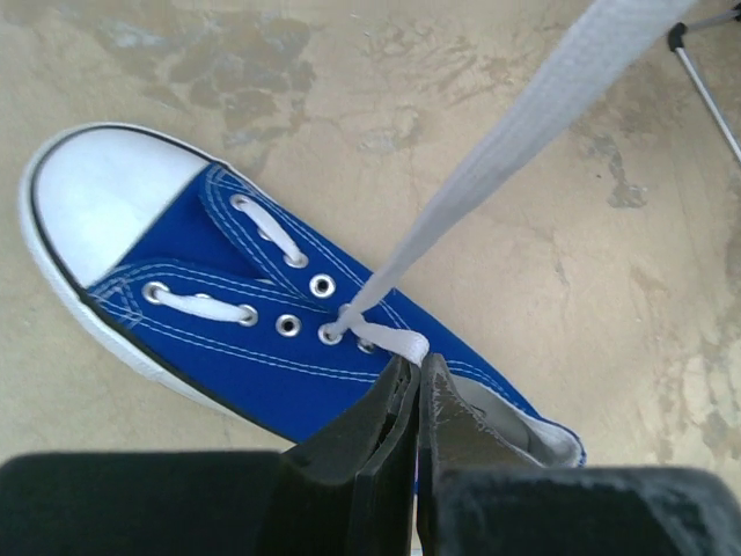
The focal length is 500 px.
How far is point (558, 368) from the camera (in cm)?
29.3
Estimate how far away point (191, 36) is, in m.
0.258
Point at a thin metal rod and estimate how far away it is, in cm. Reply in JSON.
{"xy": [682, 52], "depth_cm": 39.5}
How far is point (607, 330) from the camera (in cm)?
31.2
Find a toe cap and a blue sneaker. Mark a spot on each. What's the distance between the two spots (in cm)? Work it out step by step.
Toe cap: pixel (112, 173), depth: about 19.2 cm
Blue sneaker: pixel (198, 278), depth: about 19.5 cm
Offset across the image: about 5.2 cm
Depth offset = 19.5 - 19.2 = 0.3 cm
Distance = sqrt(offset across the image^2 + depth offset^2) = sqrt(5.2^2 + 0.3^2) = 5.2 cm
